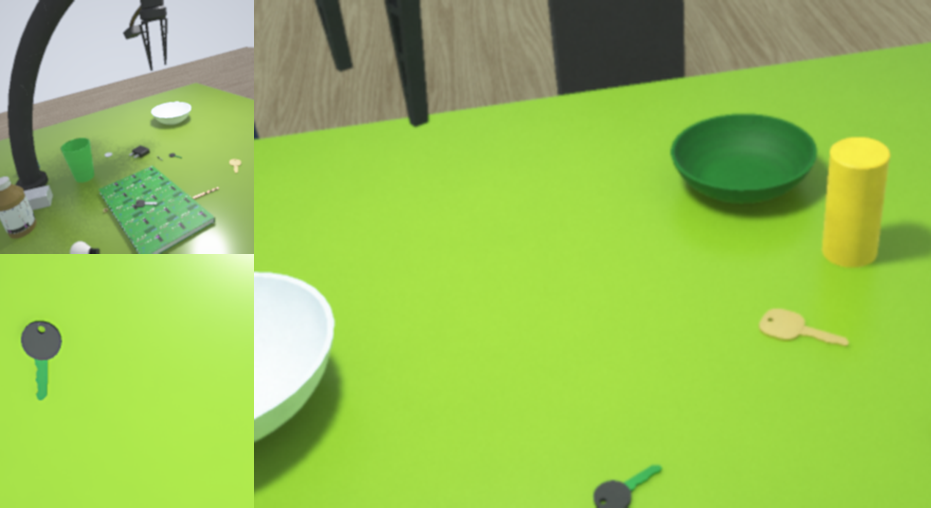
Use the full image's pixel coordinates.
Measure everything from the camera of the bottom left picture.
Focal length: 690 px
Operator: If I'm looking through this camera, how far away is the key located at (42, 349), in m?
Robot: About 0.357 m.
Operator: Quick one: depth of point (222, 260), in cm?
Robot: About 33.5 cm.
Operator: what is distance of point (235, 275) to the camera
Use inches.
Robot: About 13.3 in.
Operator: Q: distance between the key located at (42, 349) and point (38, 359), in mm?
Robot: About 6 mm.
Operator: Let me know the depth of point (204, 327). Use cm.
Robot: About 34.9 cm.
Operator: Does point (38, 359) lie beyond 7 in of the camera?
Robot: Yes.
